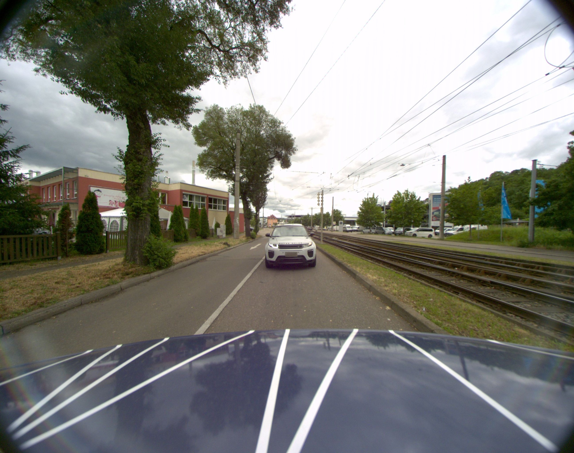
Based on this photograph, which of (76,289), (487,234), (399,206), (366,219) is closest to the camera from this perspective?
(76,289)

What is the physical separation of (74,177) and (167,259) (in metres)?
22.6

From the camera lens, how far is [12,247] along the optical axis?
800 cm

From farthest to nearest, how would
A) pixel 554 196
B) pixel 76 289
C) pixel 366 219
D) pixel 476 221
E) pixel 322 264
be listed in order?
pixel 366 219 → pixel 476 221 → pixel 554 196 → pixel 322 264 → pixel 76 289

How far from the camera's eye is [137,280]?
5899 mm

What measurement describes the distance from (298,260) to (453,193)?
28.1 m

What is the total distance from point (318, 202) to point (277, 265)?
11215mm

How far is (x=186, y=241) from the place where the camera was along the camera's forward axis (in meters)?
17.1

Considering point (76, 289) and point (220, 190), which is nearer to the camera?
point (76, 289)

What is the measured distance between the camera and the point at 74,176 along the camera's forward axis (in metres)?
20.3

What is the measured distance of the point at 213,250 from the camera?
12.8 meters

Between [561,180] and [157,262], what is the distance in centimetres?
2777

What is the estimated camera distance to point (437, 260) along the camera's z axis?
11.2 metres

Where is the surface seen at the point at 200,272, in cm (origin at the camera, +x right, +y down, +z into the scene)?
(-340, 169, 784)

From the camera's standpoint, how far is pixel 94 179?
810 inches

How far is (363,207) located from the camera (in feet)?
160

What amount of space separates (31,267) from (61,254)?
1.44 metres

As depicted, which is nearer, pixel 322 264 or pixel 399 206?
pixel 322 264

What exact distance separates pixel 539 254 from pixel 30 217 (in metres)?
29.9

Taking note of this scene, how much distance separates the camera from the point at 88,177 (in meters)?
20.2

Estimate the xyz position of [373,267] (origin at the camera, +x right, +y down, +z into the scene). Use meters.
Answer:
(3.40, 1.55, 7.98)

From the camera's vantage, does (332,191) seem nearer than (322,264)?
No

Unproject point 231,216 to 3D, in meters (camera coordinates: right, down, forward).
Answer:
(-9.54, -2.09, 34.17)
